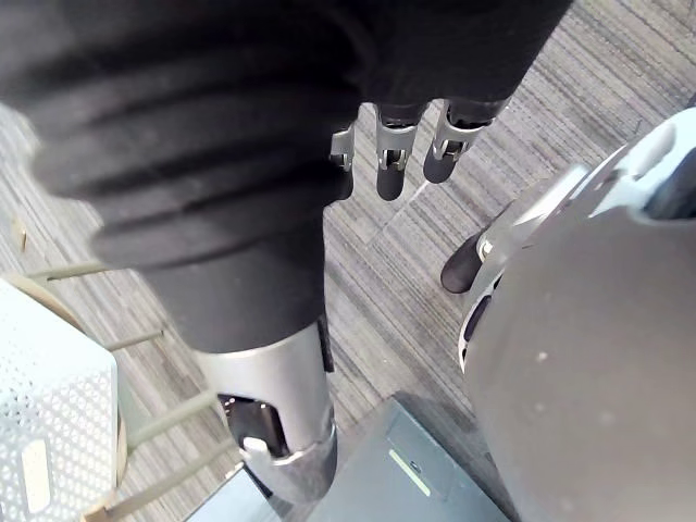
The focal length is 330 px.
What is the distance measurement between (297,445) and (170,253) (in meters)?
0.046

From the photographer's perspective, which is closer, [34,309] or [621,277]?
[621,277]

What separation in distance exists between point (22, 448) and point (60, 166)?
472 millimetres

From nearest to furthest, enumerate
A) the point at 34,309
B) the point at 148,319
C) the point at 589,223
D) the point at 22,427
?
the point at 589,223, the point at 22,427, the point at 34,309, the point at 148,319

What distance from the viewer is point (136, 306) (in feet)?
3.353

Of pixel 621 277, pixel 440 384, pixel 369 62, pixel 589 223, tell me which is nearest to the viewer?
pixel 369 62

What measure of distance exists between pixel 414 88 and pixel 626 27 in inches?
23.90

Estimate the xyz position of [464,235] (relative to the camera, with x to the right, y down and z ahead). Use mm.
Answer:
(220, -67, 575)

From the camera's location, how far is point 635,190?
106 mm

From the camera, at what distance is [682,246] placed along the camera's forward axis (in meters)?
0.074

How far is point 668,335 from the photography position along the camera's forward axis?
2.61 inches

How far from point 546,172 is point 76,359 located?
0.683 m

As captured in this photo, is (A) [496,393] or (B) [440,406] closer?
(A) [496,393]

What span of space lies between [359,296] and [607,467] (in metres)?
0.618

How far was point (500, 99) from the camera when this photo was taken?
0.293ft

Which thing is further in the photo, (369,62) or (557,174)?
(557,174)

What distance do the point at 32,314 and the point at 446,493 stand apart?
2.199 ft

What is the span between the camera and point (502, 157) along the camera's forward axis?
53.2 cm

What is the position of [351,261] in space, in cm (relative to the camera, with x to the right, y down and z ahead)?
(2.7, -2.5, 67.7)

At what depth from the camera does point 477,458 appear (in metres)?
0.632

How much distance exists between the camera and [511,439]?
0.093 m

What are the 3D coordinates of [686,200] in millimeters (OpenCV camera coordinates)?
(103, -22, 95)

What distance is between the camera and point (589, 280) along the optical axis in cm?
8.8
